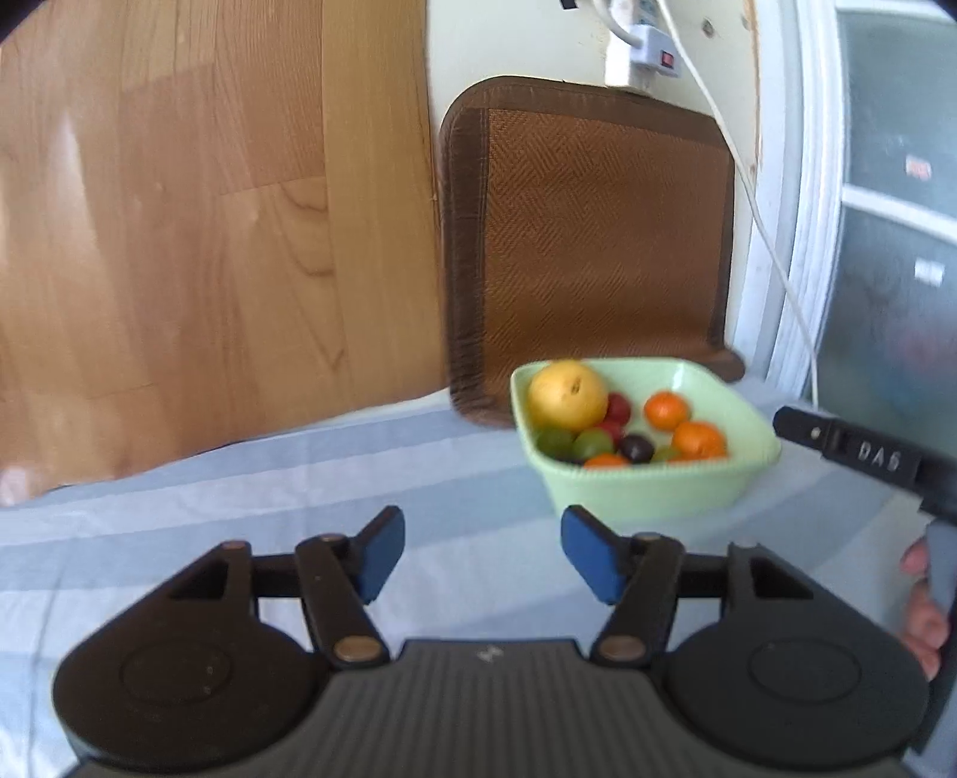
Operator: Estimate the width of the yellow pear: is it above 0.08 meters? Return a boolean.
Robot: false
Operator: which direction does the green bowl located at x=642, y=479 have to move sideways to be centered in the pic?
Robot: left
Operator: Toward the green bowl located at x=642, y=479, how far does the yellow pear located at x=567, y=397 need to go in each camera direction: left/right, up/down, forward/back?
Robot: right 0.026 meters; down 0.048 meters; back 0.095 meters
